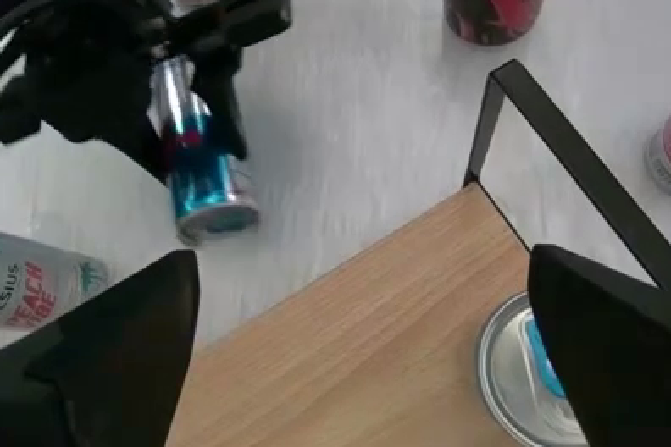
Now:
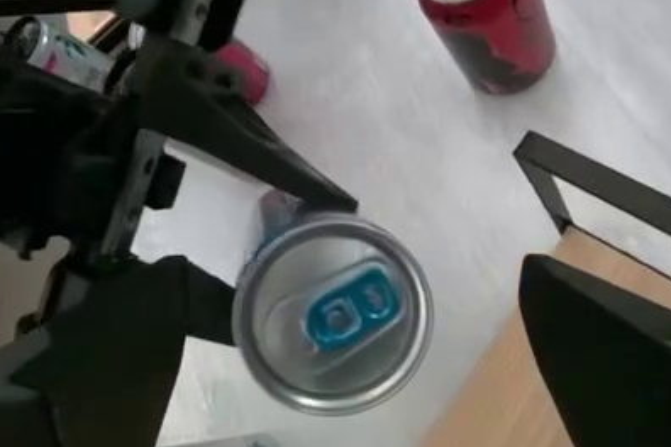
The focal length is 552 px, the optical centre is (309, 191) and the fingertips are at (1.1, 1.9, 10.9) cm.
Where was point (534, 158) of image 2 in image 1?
[508, 85]
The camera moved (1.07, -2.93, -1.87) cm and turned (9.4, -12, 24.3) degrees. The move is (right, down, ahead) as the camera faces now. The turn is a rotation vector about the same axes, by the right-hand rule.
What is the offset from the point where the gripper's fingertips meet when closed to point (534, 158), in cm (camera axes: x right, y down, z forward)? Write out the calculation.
Match in image 1: (508, 85)
Lens distortion: small
Without the rotation = (508, 85) rotated by (-9.4, 12, -24.3) degrees = (590, 67)
Disparity in y = 67 - 158 = -91 px
Pixels from centre = 67 - 191 = -124 px
Depth = (focal length * move down - pixels from centre * move ahead) / disparity = (552 * (-2.93) - (-124) * (-1.87)) / (-91) = (-1617.36 - 231.88) / (-91) = -1849.24 / (-91) = 20.3 cm
Right of the camera = (x - centre x) * depth / focal length = (534 - 309) * 20.3 / 552 = 8.3 cm
Down from the camera = (y - centre y) * depth / focal length = (158 - 191) * 20.3 / 552 = -1.2 cm
From the fingertips = (right, down, depth) - fingertips = (8.3, -1.2, 20.3) - (1.1, 1.9, 10.9) = (7.2, -3.1, 9.4) cm
Is that point where the fingertips would close? no
